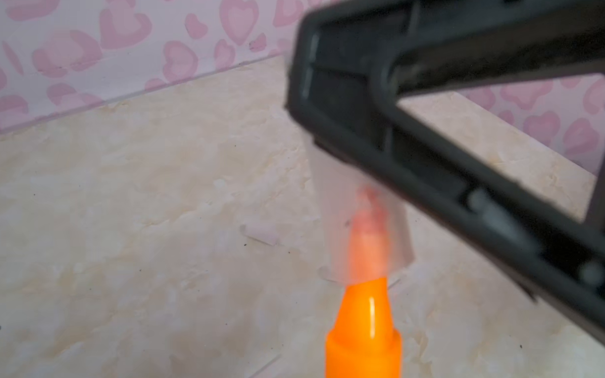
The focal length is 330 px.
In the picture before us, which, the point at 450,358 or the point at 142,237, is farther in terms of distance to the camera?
the point at 142,237

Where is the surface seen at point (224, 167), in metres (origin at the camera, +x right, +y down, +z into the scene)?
(-0.094, -0.022, 0.446)

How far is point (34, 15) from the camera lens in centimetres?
47.5

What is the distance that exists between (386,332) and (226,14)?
63.6 centimetres

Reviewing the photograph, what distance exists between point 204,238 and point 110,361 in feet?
0.419

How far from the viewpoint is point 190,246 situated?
14.28 inches

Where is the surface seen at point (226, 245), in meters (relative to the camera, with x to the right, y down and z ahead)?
(-0.077, 0.058, 0.364)

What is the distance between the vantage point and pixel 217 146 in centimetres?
47.4

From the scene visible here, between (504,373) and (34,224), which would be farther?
(34,224)

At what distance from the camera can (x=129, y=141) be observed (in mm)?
475

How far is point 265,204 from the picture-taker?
0.405 meters

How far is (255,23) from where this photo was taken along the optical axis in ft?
2.129

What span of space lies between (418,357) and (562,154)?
0.497 metres

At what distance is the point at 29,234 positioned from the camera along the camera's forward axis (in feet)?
1.220

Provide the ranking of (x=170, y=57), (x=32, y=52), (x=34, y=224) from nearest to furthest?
(x=34, y=224)
(x=32, y=52)
(x=170, y=57)

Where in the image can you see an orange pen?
(361, 356)

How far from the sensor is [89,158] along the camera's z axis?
450 millimetres

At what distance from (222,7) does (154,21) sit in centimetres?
10.9
